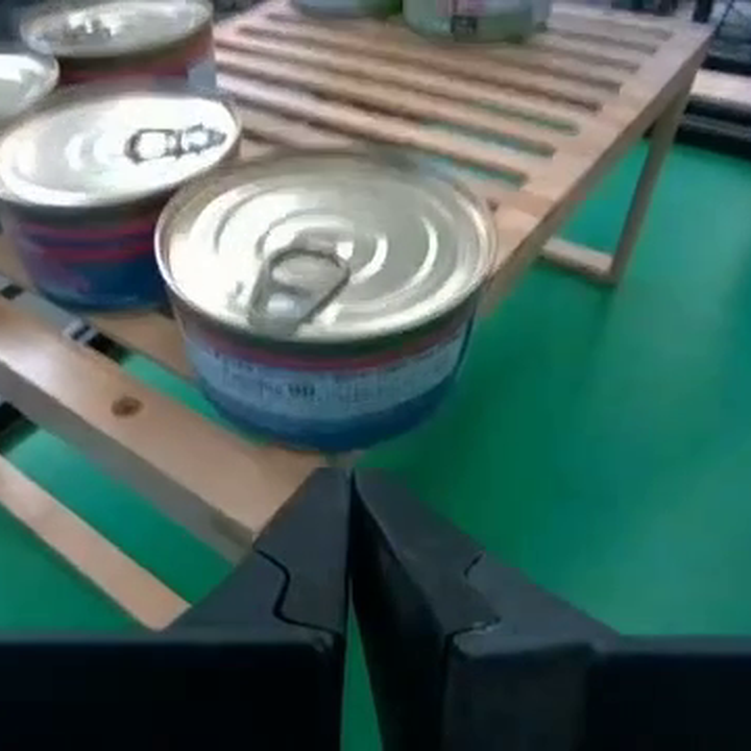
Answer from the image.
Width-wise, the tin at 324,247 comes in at 71mm.
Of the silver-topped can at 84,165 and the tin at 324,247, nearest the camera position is the tin.
